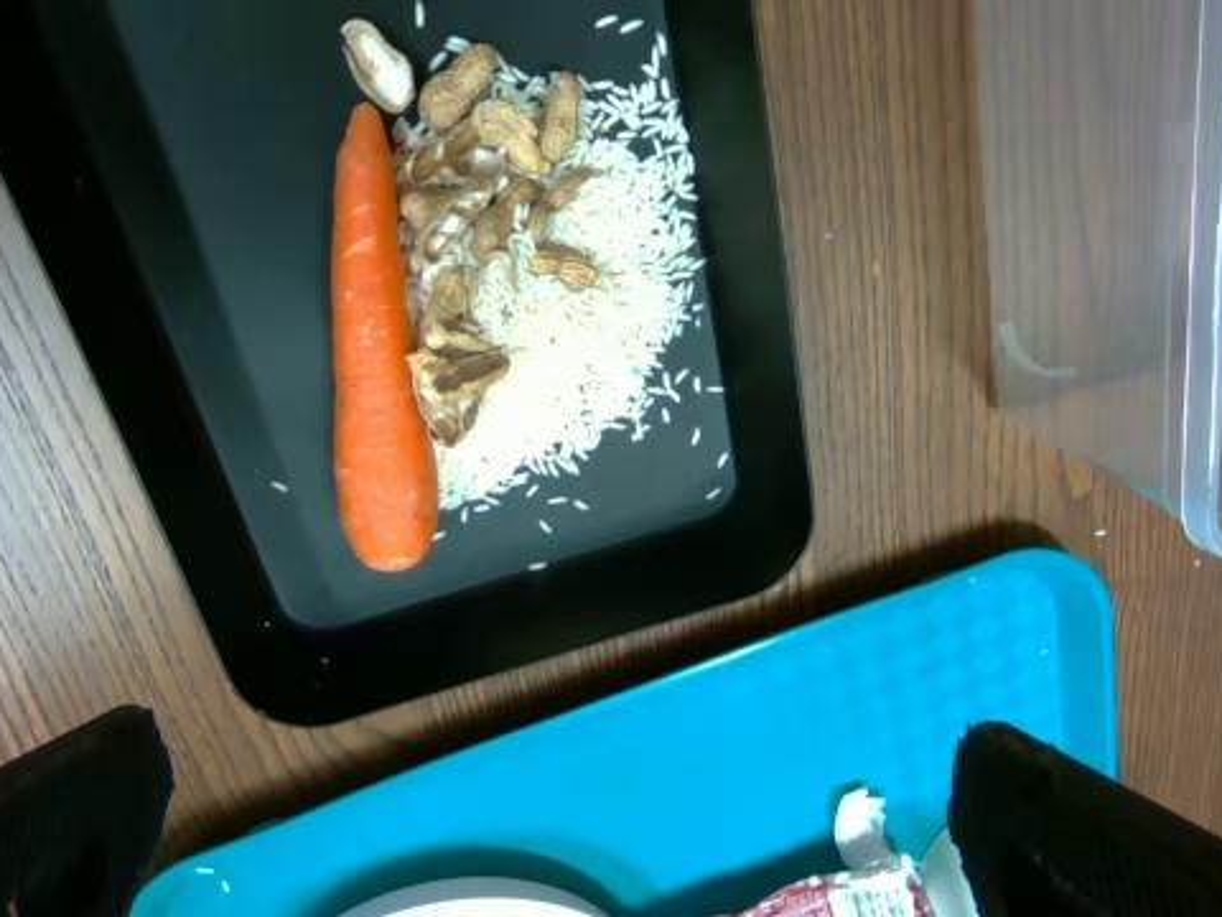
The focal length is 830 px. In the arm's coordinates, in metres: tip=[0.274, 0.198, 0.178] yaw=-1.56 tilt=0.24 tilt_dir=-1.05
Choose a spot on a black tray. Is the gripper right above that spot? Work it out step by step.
Black tray: at (179, 215)
Spot straight below the gripper: (448, 401)
Error right in the picture ~ -0.072 m
Error up in the picture ~ 0.051 m
Picture right, in the arm's axes = (cos(yaw), sin(yaw)) = (cos(-1.56), sin(-1.56)) = (0.011, -1.000)
Picture up, in the arm's axes = (-sin(yaw), cos(yaw)) = (1.000, 0.011)
Move = error right * picture right + error up * picture up = -0.072 * (0.011, -1.000) + 0.051 * (1.000, 0.011) = (0.050, 0.073) m
Goal = tip + move = (0.274, 0.198) + (0.050, 0.073) = (0.324, 0.271) m
Length of the move = sqrt(0.050**2 + 0.073**2) = 0.088 m
Lined up (within 0.02 m)? 0.088 >= 0.02, so no
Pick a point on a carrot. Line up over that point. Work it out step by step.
Carrot: at (383, 441)
Spot straight below the gripper: (448, 401)
Error right in the picture ~ -0.019 m
Error up in the picture ~ -0.012 m
Picture right, in the arm's axes = (cos(yaw), sin(yaw)) = (cos(-1.56), sin(-1.56)) = (0.011, -1.000)
Picture up, in the arm's axes = (-sin(yaw), cos(yaw)) = (1.000, 0.011)
Move = error right * picture right + error up * picture up = -0.019 * (0.011, -1.000) + (-0.012) * (1.000, 0.011) = (-0.012, 0.019) m
Goal = tip + move = (0.274, 0.198) + (-0.012, 0.019) = (0.262, 0.217) m
Length of the move = sqrt((-0.012)**2 + 0.019**2) = 0.022 m
Lined up to begin with (within 0.02 m)? 0.022 >= 0.02, so no
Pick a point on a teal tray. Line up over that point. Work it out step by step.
Teal tray: at (647, 803)
Spot straight below the gripper: (448, 401)
Error right in the picture ~ 0.078 m
Error up in the picture ~ -0.186 m
Picture right, in the arm's axes = (cos(yaw), sin(yaw)) = (cos(-1.56), sin(-1.56)) = (0.011, -1.000)
Picture up, in the arm's axes = (-sin(yaw), cos(yaw)) = (1.000, 0.011)
Move = error right * picture right + error up * picture up = 0.078 * (0.011, -1.000) + (-0.186) * (1.000, 0.011) = (-0.185, -0.080) m
Goal = tip + move = (0.274, 0.198) + (-0.185, -0.080) = (0.089, 0.118) m
Length of the move = sqrt((-0.185)**2 + (-0.080)**2) = 0.202 m
Lined up to begin with (within 0.02 m)? 0.202 >= 0.02, so no
